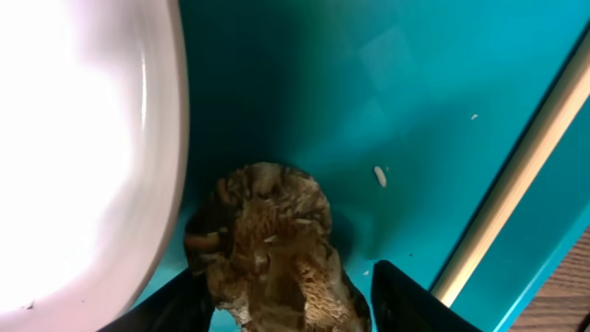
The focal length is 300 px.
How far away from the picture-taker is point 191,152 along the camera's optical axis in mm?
78

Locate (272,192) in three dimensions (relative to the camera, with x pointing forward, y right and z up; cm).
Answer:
(7.9, -0.6, -0.7)

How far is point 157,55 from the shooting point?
62mm

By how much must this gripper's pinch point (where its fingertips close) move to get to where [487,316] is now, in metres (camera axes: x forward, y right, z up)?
(0.011, 0.070, -0.020)

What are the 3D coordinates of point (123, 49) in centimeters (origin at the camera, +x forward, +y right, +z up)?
(6.2, -3.6, 2.4)

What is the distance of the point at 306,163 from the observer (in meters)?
0.084

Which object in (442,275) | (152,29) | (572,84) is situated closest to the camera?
(152,29)

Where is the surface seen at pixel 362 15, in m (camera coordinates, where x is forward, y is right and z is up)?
(0.069, 0.016, 0.035)

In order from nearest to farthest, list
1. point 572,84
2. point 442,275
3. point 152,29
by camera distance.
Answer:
1. point 152,29
2. point 572,84
3. point 442,275

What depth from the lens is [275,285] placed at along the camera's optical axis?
7.6 cm

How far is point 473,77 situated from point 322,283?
0.221 feet

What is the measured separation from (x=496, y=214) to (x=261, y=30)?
0.300 ft

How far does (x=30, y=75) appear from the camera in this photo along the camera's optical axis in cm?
6.3

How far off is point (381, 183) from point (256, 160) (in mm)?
38

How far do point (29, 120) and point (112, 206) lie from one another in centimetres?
2.7

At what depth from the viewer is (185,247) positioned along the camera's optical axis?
0.079 meters

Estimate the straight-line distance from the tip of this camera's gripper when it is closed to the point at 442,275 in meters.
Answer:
0.059

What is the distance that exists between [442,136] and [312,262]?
5.1 centimetres

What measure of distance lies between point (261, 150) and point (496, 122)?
2.68 inches

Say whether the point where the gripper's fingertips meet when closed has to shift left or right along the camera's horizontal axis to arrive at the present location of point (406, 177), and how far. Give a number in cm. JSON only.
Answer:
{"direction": "right", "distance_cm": 3.4}

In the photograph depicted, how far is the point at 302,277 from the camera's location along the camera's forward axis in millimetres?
77

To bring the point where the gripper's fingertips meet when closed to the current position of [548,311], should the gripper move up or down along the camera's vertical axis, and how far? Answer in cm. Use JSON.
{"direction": "down", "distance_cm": 3.3}

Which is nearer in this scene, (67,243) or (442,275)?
(67,243)

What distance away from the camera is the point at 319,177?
86mm

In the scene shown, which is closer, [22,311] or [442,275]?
[22,311]

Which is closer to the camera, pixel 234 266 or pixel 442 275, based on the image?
pixel 234 266

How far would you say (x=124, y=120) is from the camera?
0.068 m
